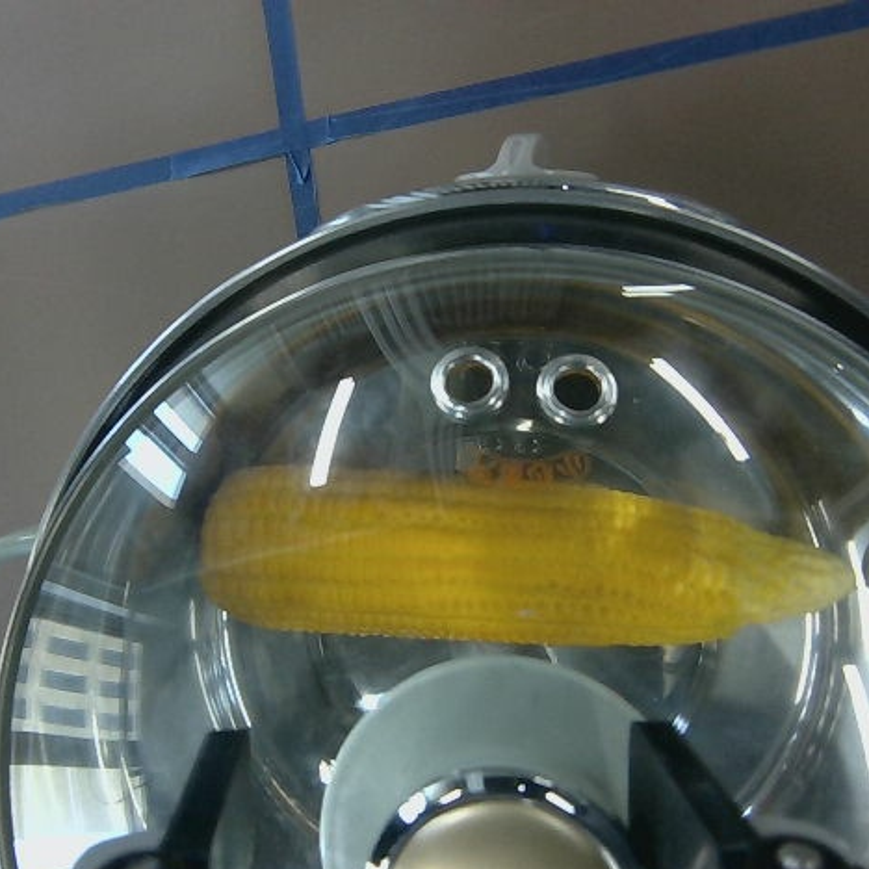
Q1. Give me the side offset to the corn near (517,557), measured from the fingertips.
(A) right by 27 millimeters (B) left by 27 millimeters
A1. (A)

Q2. For the knob near (496,853), what's the left/right correction for the gripper in mm? A rough figure will do.
A2. right by 8 millimeters

Q3. Ignoring left-right and up-down, how far ahead of the fingers along the gripper's axis is the corn near (517,557)?
(A) 70 millimeters (B) 190 millimeters (C) 115 millimeters
A3. (A)

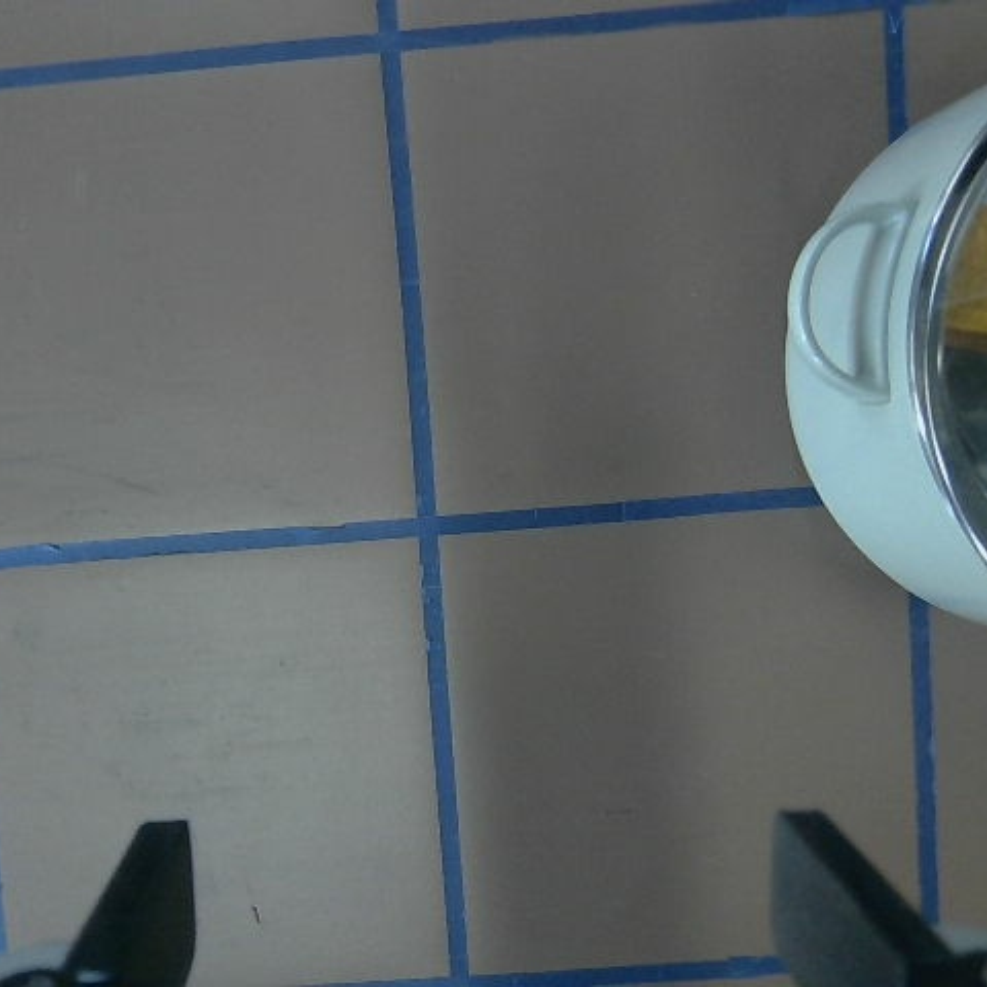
Q4. Give me the side offset to the pot near (860,414), measured from the fingertips.
(A) right by 164 millimeters (B) left by 164 millimeters
A4. (A)

Q5. Ignoring left-right and up-down, how far ahead of the fingers along the gripper's axis is the pot near (860,414)?
(A) 47 millimeters (B) 213 millimeters (C) 454 millimeters (D) 100 millimeters
A5. (B)

